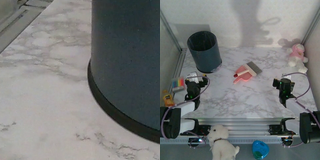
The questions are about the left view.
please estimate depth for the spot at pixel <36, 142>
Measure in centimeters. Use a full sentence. From where the picture was taken, the spot at pixel <36, 142> is about 26.0 cm away.
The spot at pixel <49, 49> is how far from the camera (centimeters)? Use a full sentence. The spot at pixel <49, 49> has a depth from the camera of 37.7 cm.
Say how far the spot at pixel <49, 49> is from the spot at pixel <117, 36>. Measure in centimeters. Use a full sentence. A straight line from the spot at pixel <49, 49> to the spot at pixel <117, 36> would be 17.4 cm long.
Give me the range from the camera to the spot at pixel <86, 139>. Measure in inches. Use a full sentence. The depth of the spot at pixel <86, 139> is 10.2 in.
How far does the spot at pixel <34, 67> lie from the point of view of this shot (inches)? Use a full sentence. The camera is separated from the spot at pixel <34, 67> by 13.7 in.
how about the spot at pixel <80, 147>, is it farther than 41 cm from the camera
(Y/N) N.
